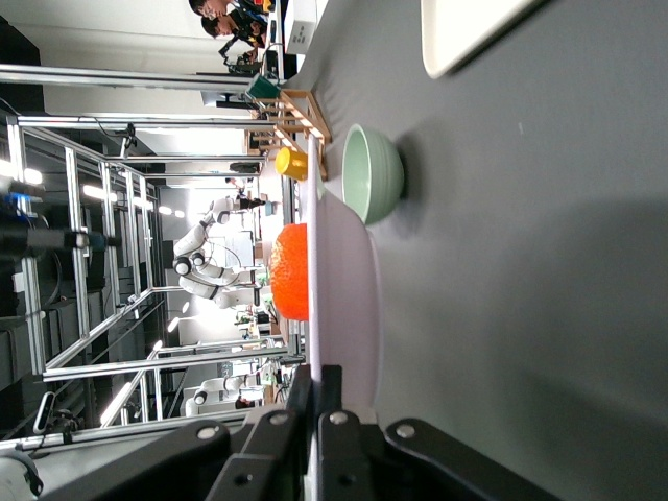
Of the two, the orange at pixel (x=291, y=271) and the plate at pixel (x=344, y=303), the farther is the orange.
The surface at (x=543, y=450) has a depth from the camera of 11.2 in.
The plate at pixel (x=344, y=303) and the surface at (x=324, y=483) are 3.1 in apart.
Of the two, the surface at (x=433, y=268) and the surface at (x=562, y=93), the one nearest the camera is the surface at (x=562, y=93).
